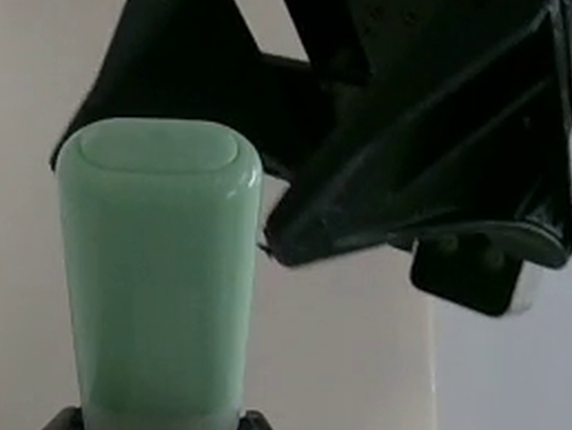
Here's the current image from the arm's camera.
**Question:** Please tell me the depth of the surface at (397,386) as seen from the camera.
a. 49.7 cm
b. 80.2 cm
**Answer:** b. 80.2 cm

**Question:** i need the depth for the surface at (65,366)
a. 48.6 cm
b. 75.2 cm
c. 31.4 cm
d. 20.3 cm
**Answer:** b. 75.2 cm

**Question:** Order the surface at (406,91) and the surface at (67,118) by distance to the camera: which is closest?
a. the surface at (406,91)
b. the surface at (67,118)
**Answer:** a. the surface at (406,91)

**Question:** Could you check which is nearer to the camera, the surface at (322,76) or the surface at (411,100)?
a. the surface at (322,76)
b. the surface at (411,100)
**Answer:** b. the surface at (411,100)

